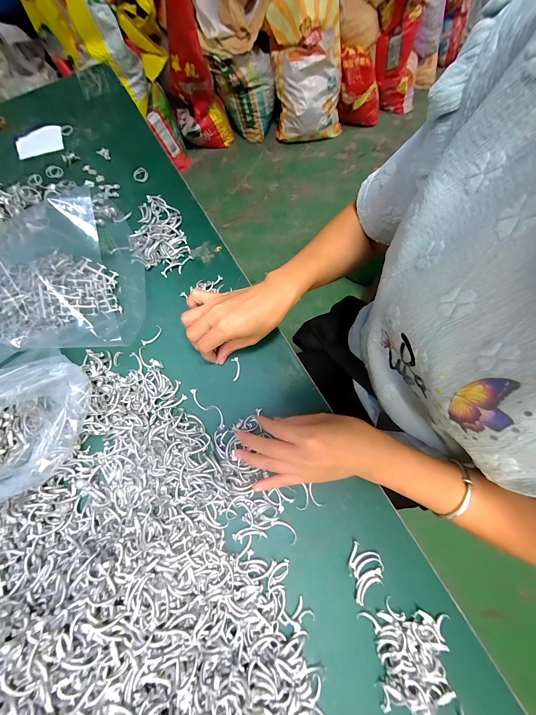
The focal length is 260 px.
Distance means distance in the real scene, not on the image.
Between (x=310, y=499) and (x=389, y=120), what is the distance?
2.031 m

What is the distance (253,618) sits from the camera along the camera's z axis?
25.4 cm

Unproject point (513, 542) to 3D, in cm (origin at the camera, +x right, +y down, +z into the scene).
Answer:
(22.9, 17.2, 24.2)

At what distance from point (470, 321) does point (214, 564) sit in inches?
12.73

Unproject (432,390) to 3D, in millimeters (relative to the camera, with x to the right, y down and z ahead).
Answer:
(143, 29, 226)

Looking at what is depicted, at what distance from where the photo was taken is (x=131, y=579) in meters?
0.249

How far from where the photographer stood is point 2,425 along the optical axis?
293 millimetres

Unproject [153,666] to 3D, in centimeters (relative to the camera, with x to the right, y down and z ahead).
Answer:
(-10.1, 27.2, 22.9)

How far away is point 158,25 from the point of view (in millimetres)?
1151

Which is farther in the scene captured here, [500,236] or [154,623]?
[154,623]

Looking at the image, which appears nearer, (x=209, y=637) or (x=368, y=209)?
(x=209, y=637)

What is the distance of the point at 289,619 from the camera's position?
0.845ft

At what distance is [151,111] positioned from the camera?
115.9cm

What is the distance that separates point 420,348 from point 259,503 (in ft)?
0.750

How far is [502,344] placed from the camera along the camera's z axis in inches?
7.19

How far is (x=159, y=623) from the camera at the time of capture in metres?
0.240

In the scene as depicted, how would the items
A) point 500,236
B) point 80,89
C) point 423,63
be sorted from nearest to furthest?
1. point 500,236
2. point 80,89
3. point 423,63

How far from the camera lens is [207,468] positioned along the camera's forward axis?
0.297 meters

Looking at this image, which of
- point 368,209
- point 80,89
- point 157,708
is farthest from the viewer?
point 80,89

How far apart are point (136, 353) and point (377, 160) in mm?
1689

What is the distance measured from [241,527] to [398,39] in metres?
1.991

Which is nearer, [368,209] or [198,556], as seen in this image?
[198,556]

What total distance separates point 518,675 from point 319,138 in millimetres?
2328
